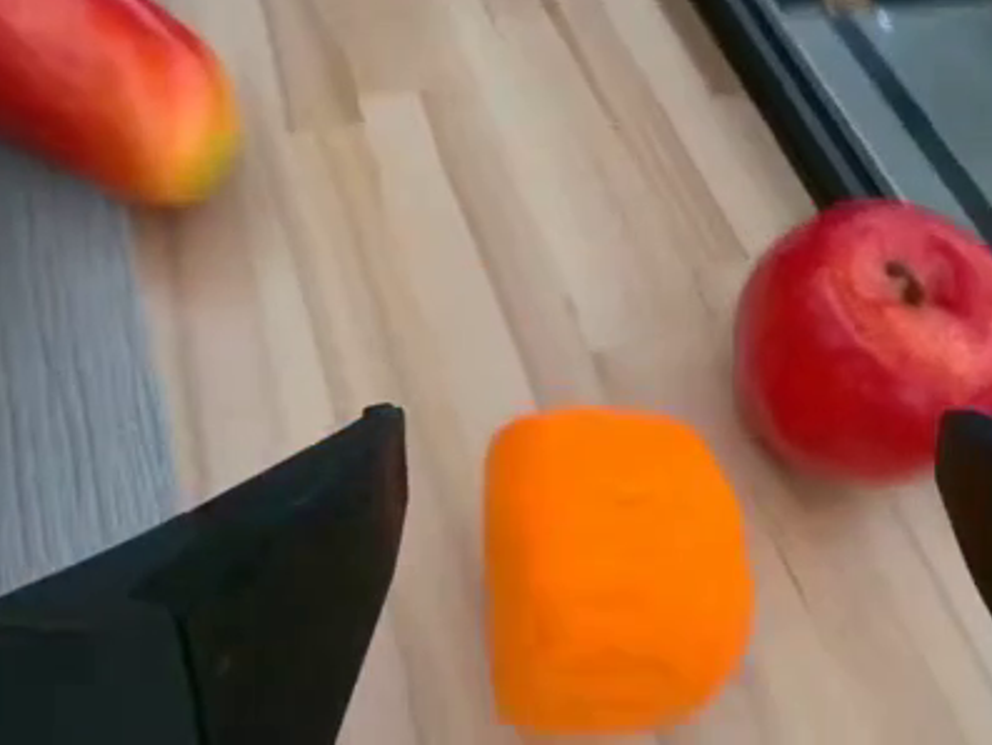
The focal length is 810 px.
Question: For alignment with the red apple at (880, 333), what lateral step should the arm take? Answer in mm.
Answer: 58 right

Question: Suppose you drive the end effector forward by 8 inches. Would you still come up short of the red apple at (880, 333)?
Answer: No

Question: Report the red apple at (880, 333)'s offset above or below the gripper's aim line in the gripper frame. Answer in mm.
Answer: 24 down

